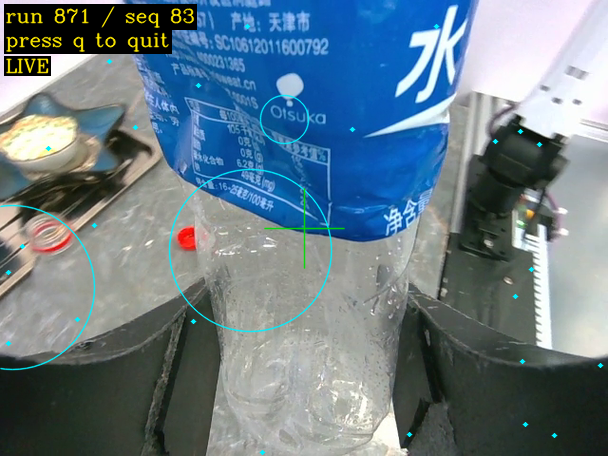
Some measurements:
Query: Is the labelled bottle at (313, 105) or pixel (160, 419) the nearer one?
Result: The labelled bottle at (313, 105) is nearer.
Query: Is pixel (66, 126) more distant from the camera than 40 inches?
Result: No.
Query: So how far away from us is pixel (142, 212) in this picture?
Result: 19.2 inches from the camera.
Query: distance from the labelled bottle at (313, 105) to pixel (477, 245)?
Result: I'd say 19.2 inches.
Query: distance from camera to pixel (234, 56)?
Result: Around 2.2 inches.
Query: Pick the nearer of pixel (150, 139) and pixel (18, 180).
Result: Pixel (18, 180) is the nearer one.
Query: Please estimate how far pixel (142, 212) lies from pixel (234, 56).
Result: It's about 18.9 inches.
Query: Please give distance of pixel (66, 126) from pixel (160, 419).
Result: They're about 21.9 inches apart.
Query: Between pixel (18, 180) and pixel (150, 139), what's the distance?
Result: ~6.9 inches
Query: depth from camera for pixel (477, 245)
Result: I'd estimate 19.2 inches.
